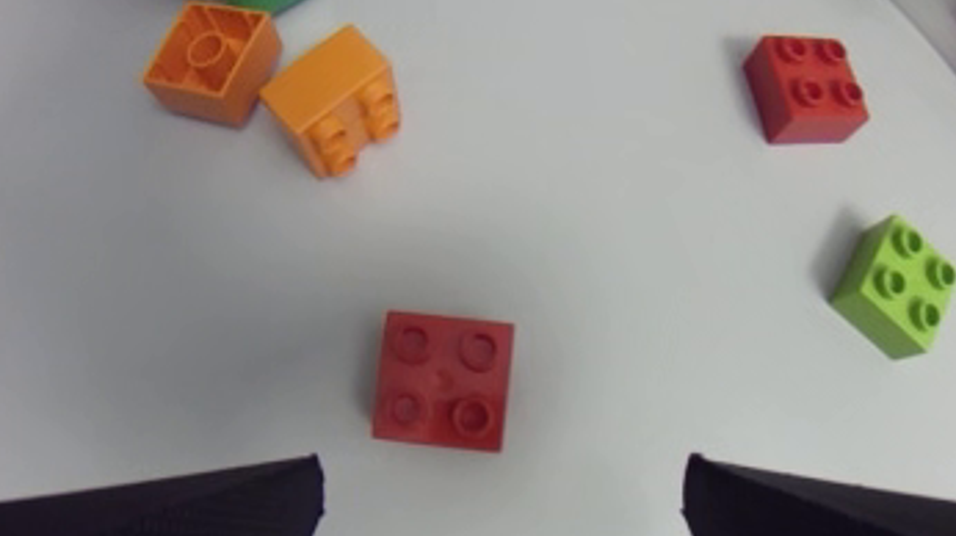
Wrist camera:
1. If x-coordinates increased from the right edge toward the left edge, would the red brick at <446, 377> have a higher x-coordinate than the lime green brick at <899, 285>?
Yes.
2. Reading the picture as a north-up map, is the lime green brick at <899, 285> further south than the red brick at <446, 377>?
No.
3. To slide the lime green brick at <899, 285> horizontally in the image until it touches the red brick at <446, 377>, which way does the lime green brick at <899, 285> move, right or left?
Left.
